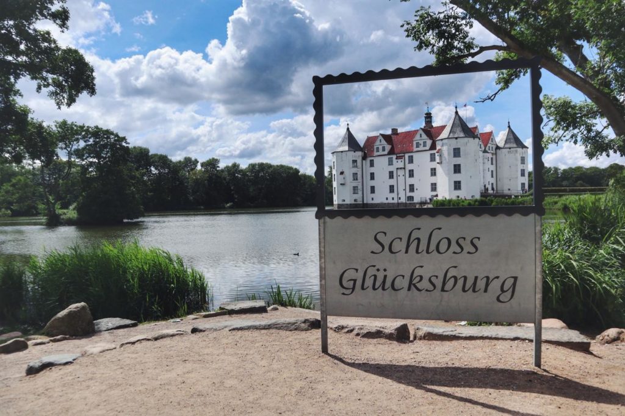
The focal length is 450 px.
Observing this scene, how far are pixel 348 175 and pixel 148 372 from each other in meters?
2.77

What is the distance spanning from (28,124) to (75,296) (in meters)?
11.4

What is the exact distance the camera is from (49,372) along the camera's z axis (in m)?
4.46

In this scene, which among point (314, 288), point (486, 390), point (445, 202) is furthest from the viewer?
point (314, 288)

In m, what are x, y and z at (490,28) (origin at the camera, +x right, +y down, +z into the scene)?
(4.34, -4.37, 11.01)

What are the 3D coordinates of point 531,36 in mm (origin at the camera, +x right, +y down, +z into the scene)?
(5229, -4080, 10758)

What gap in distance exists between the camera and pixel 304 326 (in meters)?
5.64

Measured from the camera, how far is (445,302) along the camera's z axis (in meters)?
4.36

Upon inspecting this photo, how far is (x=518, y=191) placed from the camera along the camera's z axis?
9852mm

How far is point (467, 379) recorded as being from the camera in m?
3.91

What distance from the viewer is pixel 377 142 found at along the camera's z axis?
7.37 m

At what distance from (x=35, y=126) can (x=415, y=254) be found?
63.0 ft

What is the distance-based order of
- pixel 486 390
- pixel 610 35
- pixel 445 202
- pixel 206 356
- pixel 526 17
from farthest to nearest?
pixel 526 17 → pixel 610 35 → pixel 445 202 → pixel 206 356 → pixel 486 390

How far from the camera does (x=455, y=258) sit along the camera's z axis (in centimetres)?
433

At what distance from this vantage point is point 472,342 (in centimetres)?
495

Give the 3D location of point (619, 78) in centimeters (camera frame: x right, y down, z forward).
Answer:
(638, -269, 937)

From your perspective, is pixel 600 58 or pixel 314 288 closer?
pixel 600 58

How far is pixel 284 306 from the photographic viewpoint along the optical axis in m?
9.02

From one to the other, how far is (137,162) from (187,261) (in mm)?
63471

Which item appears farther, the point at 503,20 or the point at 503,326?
the point at 503,20

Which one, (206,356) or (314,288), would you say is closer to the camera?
(206,356)

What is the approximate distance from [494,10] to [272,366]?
10.0 meters

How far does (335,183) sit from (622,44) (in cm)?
700
